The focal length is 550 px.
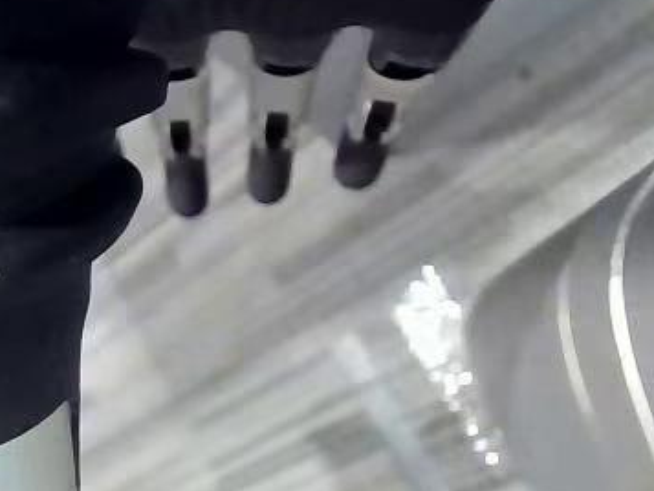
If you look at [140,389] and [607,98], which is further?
[140,389]

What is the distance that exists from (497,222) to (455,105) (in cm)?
12.7

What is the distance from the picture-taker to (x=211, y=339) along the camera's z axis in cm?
67.8

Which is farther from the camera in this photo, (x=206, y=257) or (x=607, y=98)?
(x=206, y=257)

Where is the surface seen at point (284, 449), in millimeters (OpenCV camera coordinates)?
(-51, 242, 648)

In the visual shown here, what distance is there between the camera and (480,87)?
23.24 inches

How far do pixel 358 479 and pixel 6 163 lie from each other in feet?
2.09

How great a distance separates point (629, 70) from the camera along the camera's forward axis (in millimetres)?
556

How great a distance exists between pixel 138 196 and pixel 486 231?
55.3cm

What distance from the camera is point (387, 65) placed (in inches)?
5.00

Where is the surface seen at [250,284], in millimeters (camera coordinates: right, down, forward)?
(-94, 48, 663)

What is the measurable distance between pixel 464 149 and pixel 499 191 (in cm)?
5.5

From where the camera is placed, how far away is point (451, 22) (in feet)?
0.33

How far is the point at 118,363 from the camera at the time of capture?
2.374 ft

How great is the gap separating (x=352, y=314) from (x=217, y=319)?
17.2cm

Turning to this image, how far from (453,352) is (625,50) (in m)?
0.32

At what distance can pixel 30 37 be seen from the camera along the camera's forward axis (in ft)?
0.13

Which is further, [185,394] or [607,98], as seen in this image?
[185,394]

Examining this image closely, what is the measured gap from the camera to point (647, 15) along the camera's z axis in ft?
1.81

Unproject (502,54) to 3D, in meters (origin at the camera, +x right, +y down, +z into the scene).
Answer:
(0.167, -0.187, 0.585)

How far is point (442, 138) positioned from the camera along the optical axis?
60.2 cm

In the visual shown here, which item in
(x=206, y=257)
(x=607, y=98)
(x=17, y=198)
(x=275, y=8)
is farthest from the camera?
(x=206, y=257)

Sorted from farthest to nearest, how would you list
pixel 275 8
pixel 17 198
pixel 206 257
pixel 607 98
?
pixel 206 257, pixel 607 98, pixel 275 8, pixel 17 198
